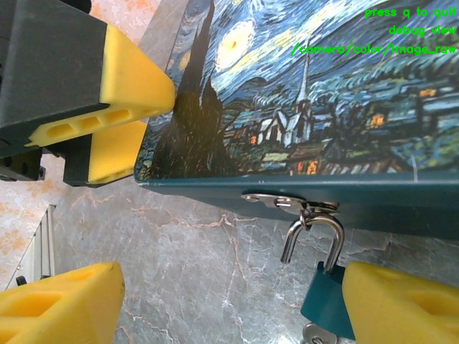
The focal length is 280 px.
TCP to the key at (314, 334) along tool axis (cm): 1.2
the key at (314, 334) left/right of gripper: right
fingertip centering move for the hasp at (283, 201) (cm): 1.5 right; 2.8 up
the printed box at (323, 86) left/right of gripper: right
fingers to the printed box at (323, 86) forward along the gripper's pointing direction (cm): 0.7
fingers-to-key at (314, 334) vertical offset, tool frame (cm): 5.0 down
